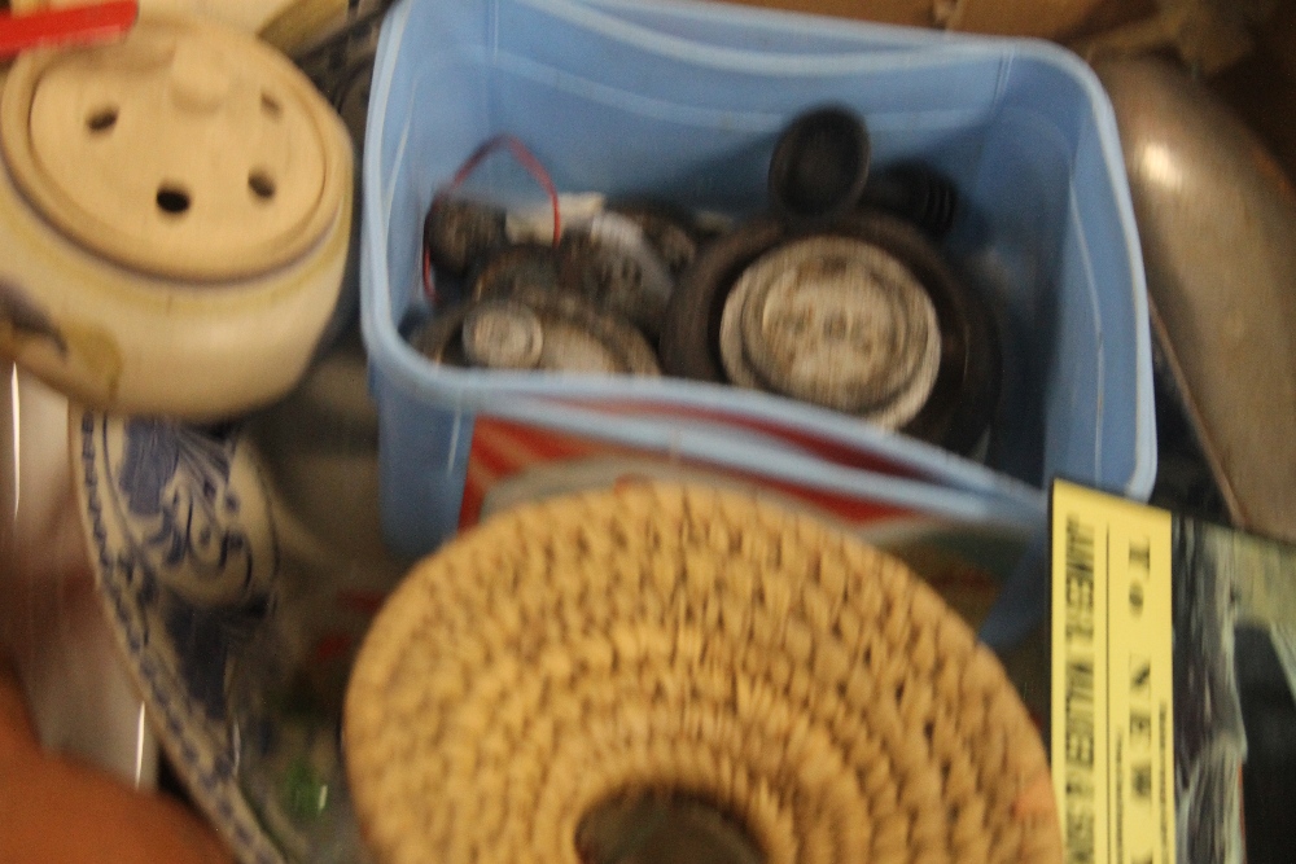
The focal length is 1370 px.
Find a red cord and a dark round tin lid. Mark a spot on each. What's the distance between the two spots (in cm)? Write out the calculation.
Red cord: at (472, 167), depth ≈ 42.4 cm
Dark round tin lid: at (819, 165), depth ≈ 39.3 cm
Difference across the image ≈ 10.4 cm
Depth difference = 42.4 - 39.3 = 3.1 cm
Distance = √(difference across the image² + depth difference²) = √(10.4² + 3.1²) = 10.9 cm
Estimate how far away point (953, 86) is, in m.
0.393
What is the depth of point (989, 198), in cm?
41.8
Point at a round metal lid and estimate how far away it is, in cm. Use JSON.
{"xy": [535, 336], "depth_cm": 37.2}
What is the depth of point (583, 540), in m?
0.281
